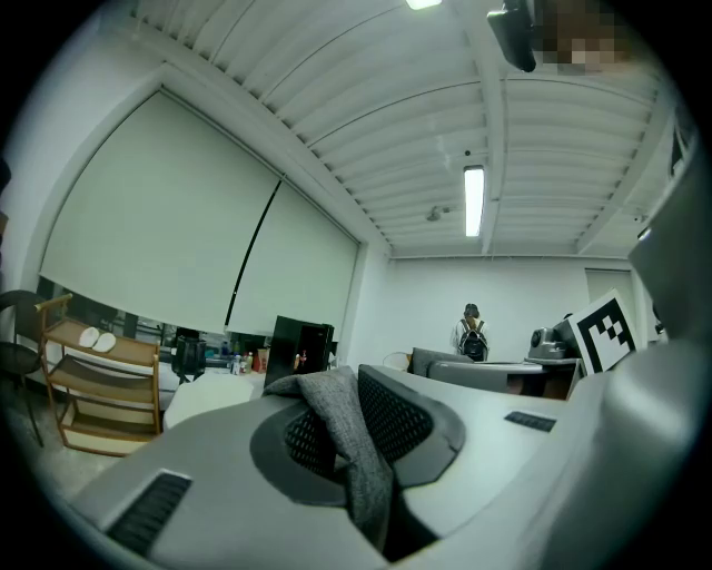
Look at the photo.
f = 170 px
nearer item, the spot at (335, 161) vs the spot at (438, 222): the spot at (335, 161)
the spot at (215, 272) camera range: 1.2 meters
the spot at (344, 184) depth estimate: 2.1 meters
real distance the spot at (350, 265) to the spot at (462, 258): 2.2 meters
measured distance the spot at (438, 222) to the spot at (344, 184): 1.6 meters
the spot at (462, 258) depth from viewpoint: 3.0 meters
